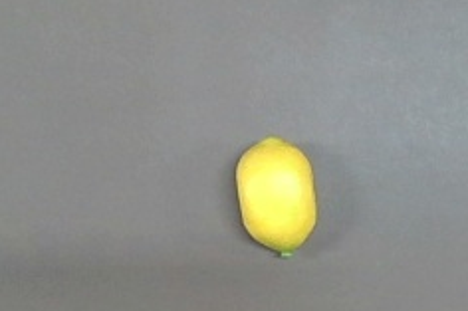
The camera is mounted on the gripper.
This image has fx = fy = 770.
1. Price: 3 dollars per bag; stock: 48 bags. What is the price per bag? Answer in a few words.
3 dollars
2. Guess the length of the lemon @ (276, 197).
roughly 9.2cm
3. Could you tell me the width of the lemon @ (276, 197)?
roughly 5.9cm
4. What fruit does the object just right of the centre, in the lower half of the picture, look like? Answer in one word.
Lemon
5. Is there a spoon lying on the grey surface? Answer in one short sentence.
No, there is no spoon on the surface.
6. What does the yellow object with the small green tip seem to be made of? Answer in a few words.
Probably plastic or foam
